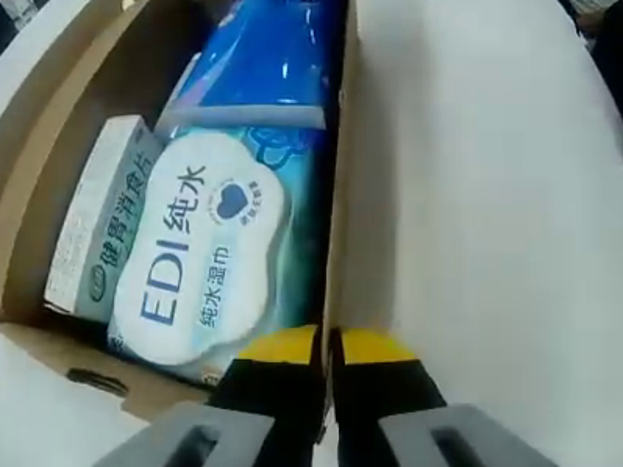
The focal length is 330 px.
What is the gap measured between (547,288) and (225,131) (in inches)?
8.29

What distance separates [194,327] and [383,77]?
22.3 centimetres

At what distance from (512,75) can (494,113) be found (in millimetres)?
57

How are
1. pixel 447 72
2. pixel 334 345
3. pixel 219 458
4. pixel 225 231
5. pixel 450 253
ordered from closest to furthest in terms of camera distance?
1. pixel 219 458
2. pixel 334 345
3. pixel 225 231
4. pixel 450 253
5. pixel 447 72

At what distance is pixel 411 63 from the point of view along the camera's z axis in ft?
0.786

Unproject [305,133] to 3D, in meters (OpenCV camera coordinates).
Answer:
(-0.003, -0.049, 0.158)

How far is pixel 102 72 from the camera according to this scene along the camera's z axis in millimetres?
154

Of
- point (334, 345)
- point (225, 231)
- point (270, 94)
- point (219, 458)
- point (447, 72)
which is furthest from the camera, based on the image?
point (447, 72)

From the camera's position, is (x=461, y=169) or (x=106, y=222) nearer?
(x=106, y=222)

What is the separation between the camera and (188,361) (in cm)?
11.8

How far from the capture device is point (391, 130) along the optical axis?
0.218m

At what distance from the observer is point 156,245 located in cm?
13.5

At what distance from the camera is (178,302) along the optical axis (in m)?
0.125

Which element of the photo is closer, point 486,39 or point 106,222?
point 106,222

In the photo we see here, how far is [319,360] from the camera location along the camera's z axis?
9.7 cm

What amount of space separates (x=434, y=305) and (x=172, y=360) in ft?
0.445

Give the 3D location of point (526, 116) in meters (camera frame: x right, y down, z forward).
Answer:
(0.171, -0.086, 0.208)

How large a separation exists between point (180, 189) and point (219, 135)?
3.3 cm

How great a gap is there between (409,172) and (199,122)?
13.4cm

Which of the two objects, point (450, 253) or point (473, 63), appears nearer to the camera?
point (450, 253)

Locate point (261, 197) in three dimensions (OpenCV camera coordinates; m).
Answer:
(-0.021, -0.015, 0.137)

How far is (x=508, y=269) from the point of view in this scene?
173 millimetres

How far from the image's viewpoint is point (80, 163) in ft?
0.499
